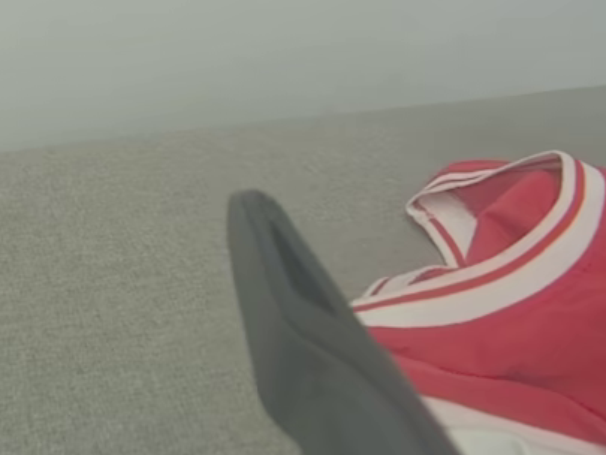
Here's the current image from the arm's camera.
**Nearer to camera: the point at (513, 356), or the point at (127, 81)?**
The point at (513, 356).

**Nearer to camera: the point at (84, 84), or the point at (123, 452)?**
The point at (123, 452).

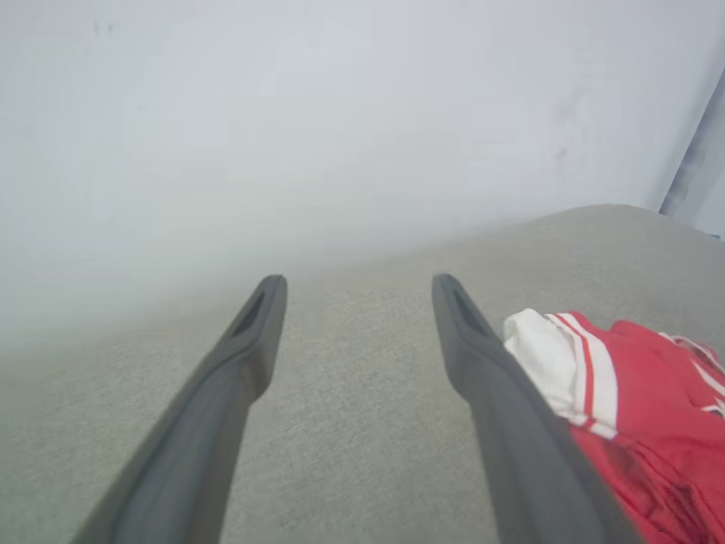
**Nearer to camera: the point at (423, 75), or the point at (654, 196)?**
The point at (423, 75).

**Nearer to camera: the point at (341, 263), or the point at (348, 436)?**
The point at (348, 436).

